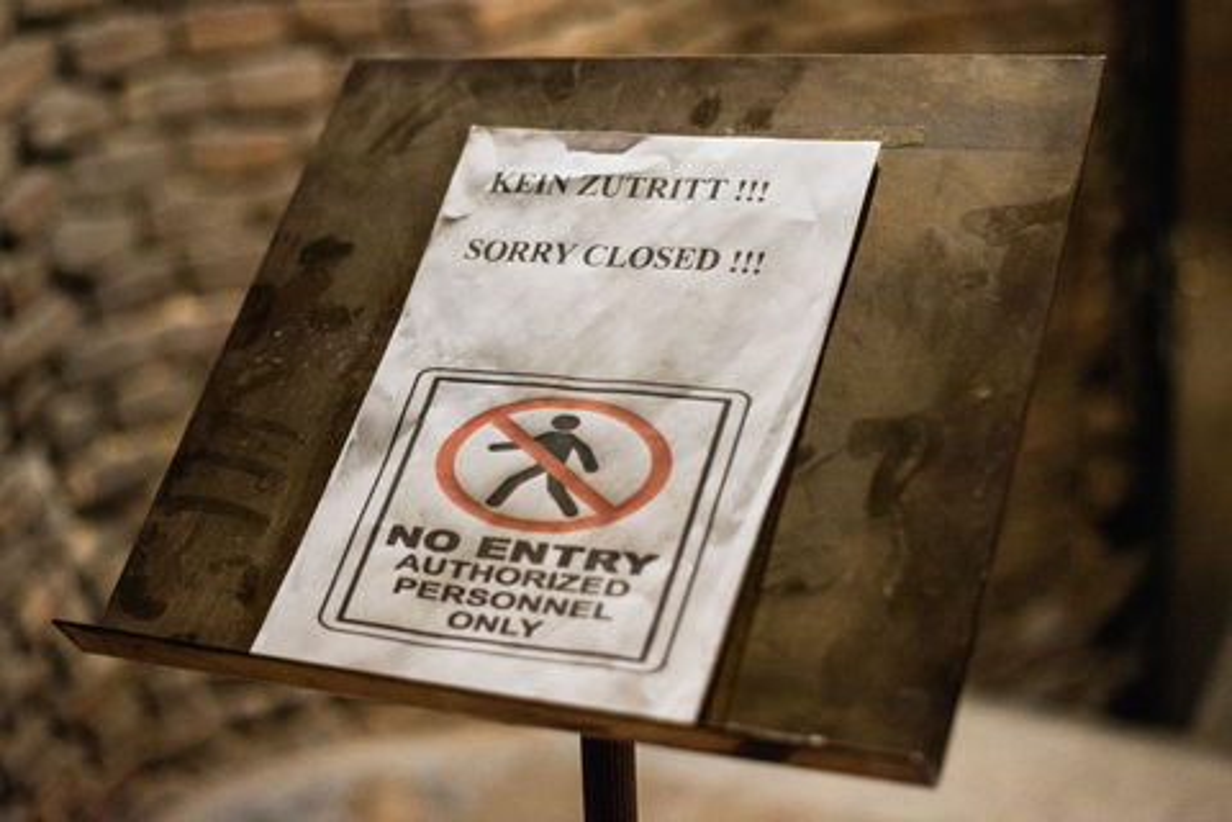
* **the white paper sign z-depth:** 37 inches
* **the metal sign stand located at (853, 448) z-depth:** 35 inches
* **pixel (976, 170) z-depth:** 38 inches
